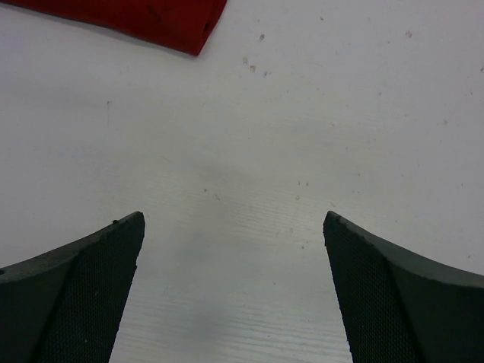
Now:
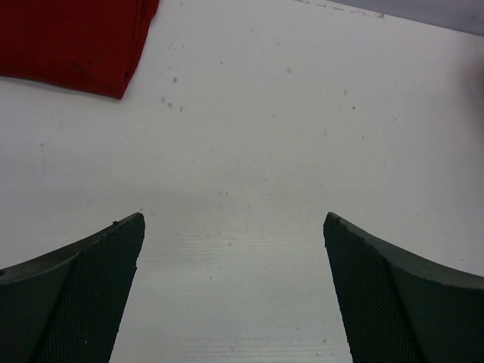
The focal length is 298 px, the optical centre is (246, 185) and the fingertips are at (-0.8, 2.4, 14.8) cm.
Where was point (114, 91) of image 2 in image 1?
[191, 46]
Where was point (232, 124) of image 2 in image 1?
[324, 97]
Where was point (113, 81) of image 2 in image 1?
[191, 33]
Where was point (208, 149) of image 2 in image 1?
[290, 126]
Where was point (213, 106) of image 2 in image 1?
[304, 72]
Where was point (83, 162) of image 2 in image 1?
[148, 127]
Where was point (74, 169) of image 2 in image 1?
[139, 134]
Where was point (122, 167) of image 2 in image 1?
[189, 138]
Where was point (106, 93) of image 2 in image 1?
[181, 47]
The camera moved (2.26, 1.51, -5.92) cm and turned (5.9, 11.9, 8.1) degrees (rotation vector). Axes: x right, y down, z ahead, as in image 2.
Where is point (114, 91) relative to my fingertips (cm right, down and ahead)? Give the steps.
Match in image 1: (191, 46)
Lens distortion: small
With the camera's turn undone = (191, 46) rotated by (-5.9, -11.9, -8.1) degrees = (109, 87)
Disparity in x = 109 - 114 = -5 px, too small to triangulate
Depth ≈ 33.0 cm
Right of the camera ≈ -14.8 cm
Down from the camera ≈ -10.5 cm
Offset = (right, down, depth) - fingertips = (-14.8, -10.5, 33.0) - (-0.8, 2.4, 14.8) = (-14.0, -12.9, 18.2) cm
Is that point where the fingertips would close? no
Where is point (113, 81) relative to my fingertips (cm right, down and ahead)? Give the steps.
Match in image 1: (191, 33)
Lens distortion: small
With the camera's turn undone = (191, 33) rotated by (-5.9, -11.9, -8.1) degrees = (108, 75)
Disparity in y = 75 - 81 = -6 px, too small to triangulate
Depth ≈ 32.5 cm
Right of the camera ≈ -14.7 cm
Down from the camera ≈ -11.5 cm
Offset = (right, down, depth) - fingertips = (-14.7, -11.5, 32.5) - (-0.8, 2.4, 14.8) = (-13.9, -13.9, 17.7) cm
Is that point where the fingertips would close? no
